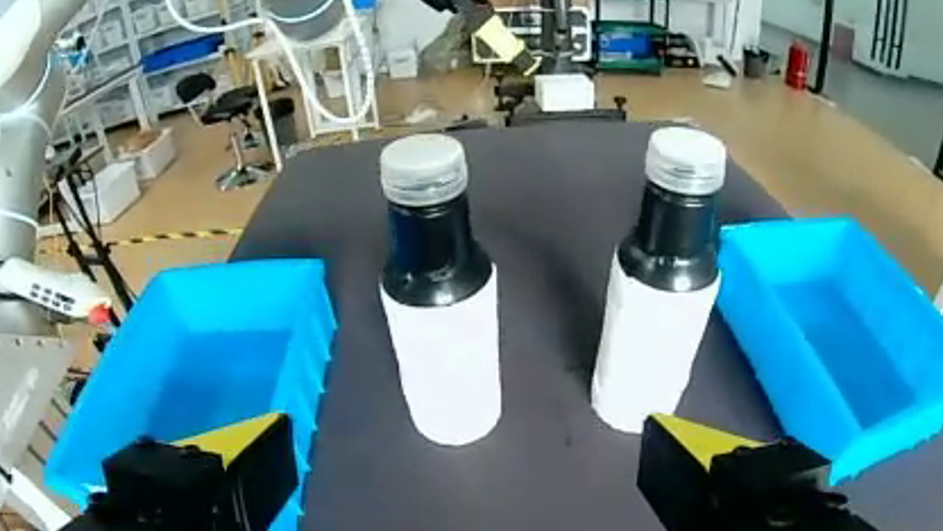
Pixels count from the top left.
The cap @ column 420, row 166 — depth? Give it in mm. 206 mm
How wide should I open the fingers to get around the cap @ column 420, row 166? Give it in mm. 37 mm
